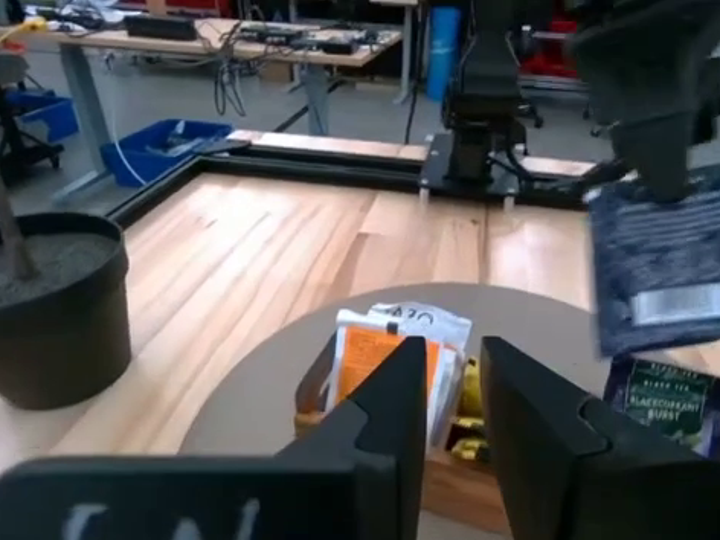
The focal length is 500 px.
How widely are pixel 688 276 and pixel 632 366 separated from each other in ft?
0.30

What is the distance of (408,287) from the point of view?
461mm

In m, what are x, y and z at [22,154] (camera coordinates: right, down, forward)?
(-1.713, -0.587, 2.694)

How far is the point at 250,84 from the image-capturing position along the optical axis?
4126 mm

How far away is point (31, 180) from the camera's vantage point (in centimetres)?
270.0

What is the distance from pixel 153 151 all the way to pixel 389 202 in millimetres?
2349

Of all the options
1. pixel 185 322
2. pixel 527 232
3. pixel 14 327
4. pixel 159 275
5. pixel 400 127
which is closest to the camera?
pixel 14 327

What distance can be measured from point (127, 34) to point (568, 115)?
3.08 metres

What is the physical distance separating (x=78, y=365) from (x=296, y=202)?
1.095 ft

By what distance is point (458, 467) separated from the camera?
9.51 inches

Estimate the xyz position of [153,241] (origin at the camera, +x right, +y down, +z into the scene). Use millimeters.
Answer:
(-214, -29, 539)

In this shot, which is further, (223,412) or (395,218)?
(395,218)

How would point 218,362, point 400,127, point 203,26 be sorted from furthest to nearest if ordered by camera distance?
1. point 400,127
2. point 203,26
3. point 218,362

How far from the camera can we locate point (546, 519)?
0.07 m

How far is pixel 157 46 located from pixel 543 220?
186.1cm

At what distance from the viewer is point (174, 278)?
1.574 ft

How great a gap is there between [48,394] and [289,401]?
0.15 meters

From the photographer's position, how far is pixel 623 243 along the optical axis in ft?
0.64

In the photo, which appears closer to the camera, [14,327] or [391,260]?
[14,327]

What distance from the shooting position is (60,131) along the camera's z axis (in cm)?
306.9

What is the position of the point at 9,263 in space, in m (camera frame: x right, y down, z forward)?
(-0.218, -0.004, 0.331)

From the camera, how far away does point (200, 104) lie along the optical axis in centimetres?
353.9

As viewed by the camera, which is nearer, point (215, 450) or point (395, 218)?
point (215, 450)
